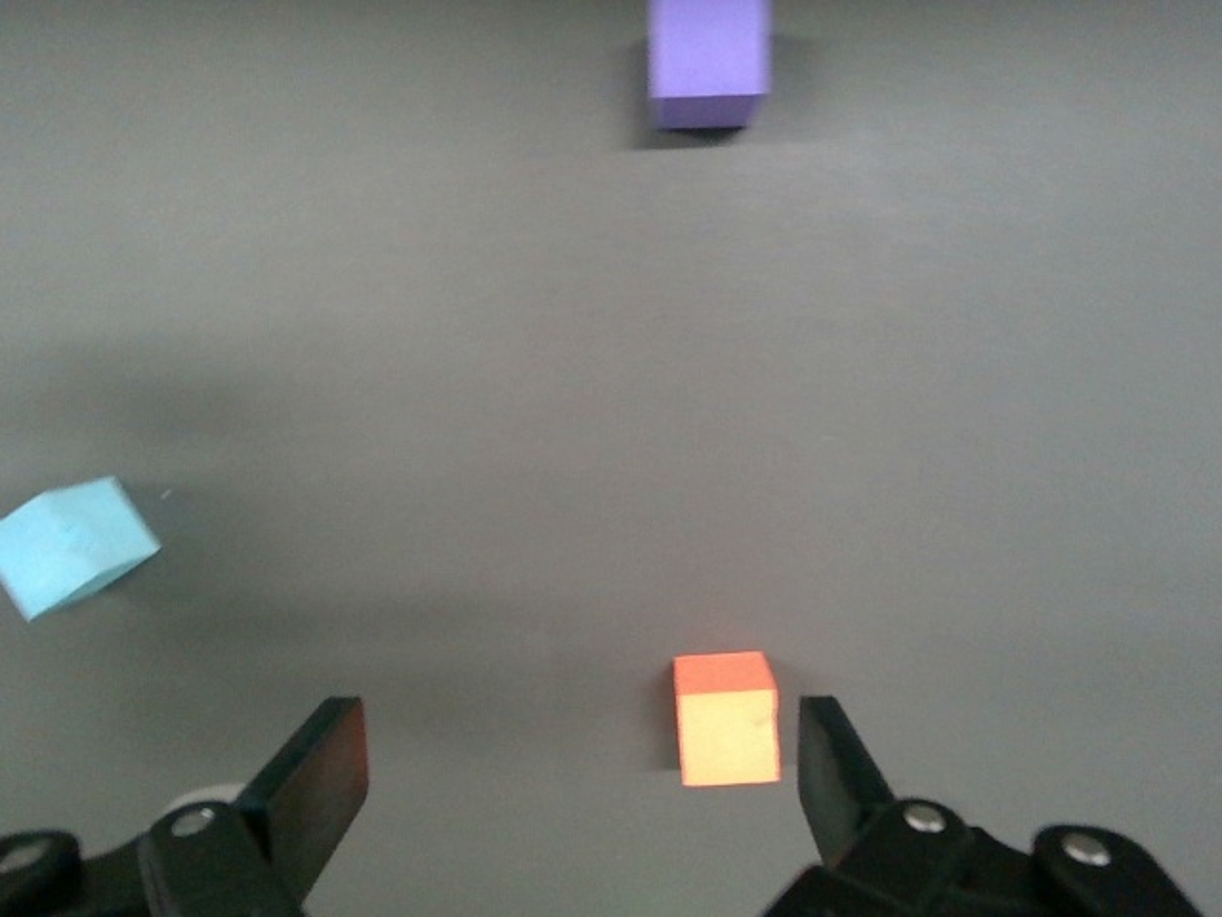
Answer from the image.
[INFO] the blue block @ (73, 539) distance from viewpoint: 47.0 centimetres
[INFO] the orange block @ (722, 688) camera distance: 47.6 centimetres
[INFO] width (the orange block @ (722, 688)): 6.2 centimetres
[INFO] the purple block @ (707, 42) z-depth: 41.1 centimetres
